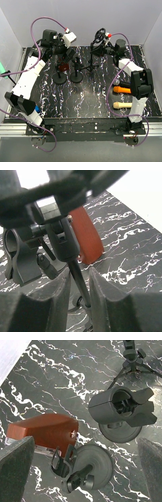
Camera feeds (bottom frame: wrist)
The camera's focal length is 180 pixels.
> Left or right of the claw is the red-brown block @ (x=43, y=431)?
That's left.
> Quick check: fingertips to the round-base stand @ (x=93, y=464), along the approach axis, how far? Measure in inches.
Around 4.8 inches forward.
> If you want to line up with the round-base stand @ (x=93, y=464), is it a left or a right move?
Right, I think.
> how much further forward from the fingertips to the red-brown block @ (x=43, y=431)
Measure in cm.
Approx. 12.1 centimeters.
